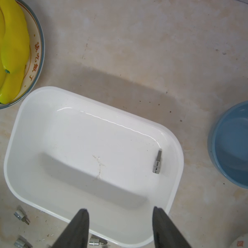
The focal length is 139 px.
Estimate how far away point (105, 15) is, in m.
0.257
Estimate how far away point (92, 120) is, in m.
0.259
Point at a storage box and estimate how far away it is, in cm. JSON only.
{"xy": [22, 139], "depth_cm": 21.6}
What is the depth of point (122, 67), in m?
0.254
